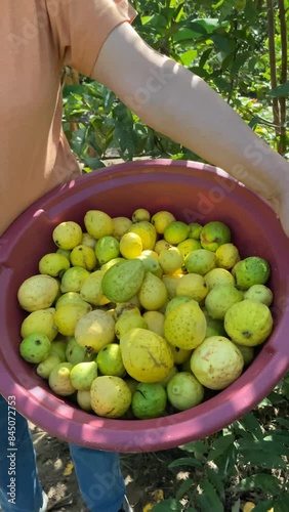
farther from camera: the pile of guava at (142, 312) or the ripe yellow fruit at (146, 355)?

pile of guava

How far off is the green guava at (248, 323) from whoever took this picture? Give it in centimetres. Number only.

123.9

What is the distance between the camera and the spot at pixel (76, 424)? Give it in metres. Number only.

1.158

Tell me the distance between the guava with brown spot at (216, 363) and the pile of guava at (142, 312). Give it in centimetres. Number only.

23.3

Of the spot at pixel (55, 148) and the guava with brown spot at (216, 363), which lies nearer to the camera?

guava with brown spot at (216, 363)

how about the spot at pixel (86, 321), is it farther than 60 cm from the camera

yes

